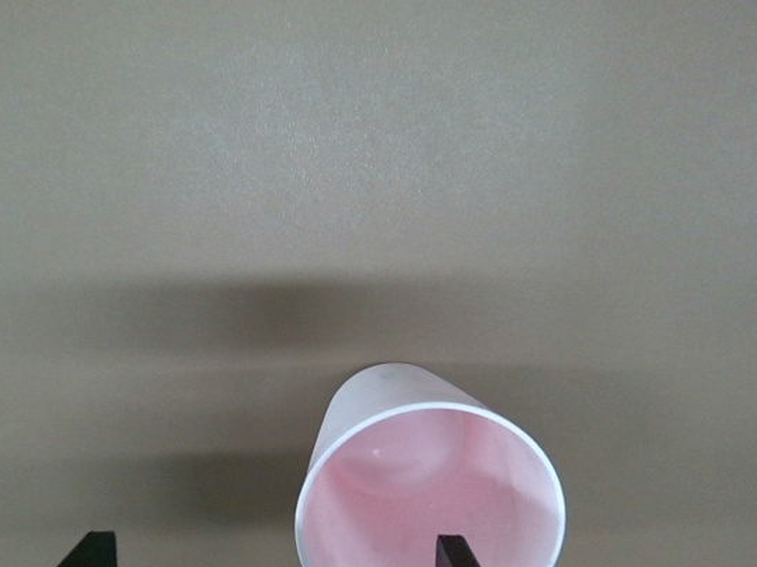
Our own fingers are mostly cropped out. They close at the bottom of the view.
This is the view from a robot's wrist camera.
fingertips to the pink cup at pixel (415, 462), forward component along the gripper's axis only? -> 6.6 cm.
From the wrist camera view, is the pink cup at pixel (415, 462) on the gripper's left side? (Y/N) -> N.
